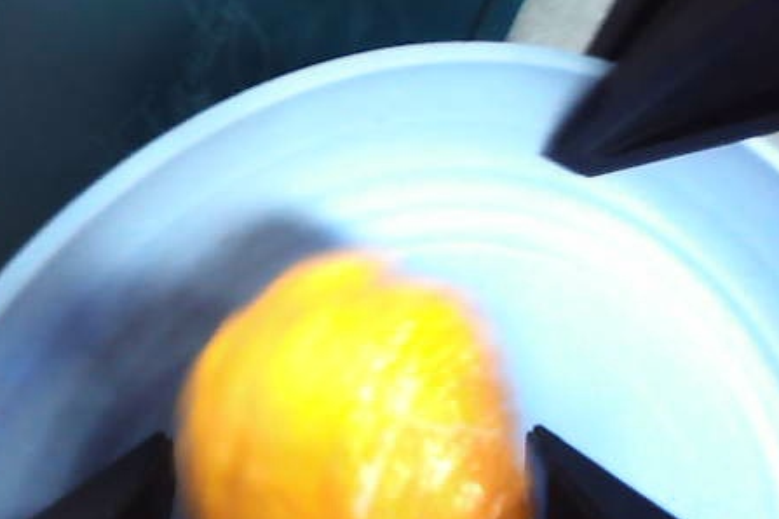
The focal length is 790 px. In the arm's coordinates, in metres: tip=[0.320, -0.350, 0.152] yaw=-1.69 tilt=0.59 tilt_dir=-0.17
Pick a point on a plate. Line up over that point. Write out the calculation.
Plate: pixel (690, 312)
Spot straight below the gripper: (359, 452)
Error right in the image ≈ 0.067 m
Error up in the image ≈ 0.026 m
Image right, in the arm's axes = (cos(yaw), sin(yaw)) = (cos(-1.69), sin(-1.69)) = (-0.119, -0.993)
Image up, in the arm's axes = (-sin(yaw), cos(yaw)) = (0.993, -0.119)
Move = error right × image right + error up × image up = 0.067 × (-0.119, -0.993) + 0.026 × (0.993, -0.119) = (0.018, -0.070) m
New position = tip + move = (0.320, -0.350) + (0.018, -0.070) = (0.338, -0.420) m
Distance to move = √(0.018² + (-0.070)²) = 0.072 m
Lined up to begin with (within 0.02 m)? 0.072 ≥ 0.02, so no
